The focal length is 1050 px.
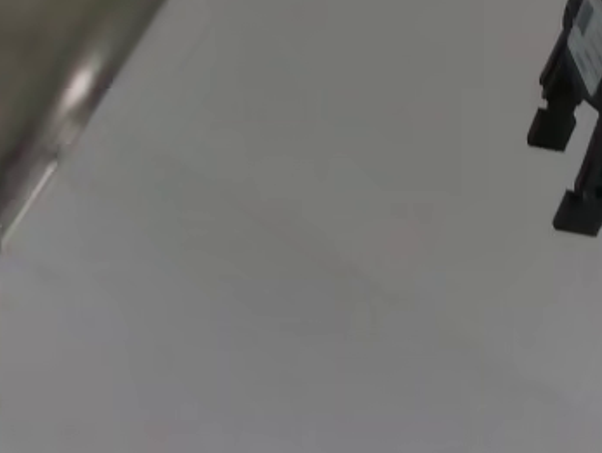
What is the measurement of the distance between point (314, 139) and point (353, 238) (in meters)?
0.061

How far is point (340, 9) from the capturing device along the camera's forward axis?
23.84 inches

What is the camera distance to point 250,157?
0.570 meters

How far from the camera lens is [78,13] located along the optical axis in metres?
0.656

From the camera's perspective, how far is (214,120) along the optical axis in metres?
0.578

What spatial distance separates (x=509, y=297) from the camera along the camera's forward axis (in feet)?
1.808

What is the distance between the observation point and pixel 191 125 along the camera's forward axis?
0.577 metres

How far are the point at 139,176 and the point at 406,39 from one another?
17.2 cm

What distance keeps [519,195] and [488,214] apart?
0.022 meters

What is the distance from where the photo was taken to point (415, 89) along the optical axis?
58.9 cm

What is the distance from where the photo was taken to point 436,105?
0.587 meters

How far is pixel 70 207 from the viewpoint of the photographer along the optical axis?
56.0 cm

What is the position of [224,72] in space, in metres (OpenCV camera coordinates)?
(-0.043, -0.087, 0.589)

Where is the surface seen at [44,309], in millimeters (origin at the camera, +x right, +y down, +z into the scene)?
(-129, 41, 538)

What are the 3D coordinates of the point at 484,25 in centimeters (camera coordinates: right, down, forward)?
(10.8, -11.8, 60.7)

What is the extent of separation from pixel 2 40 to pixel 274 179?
0.223 m

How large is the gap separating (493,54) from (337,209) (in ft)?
0.441
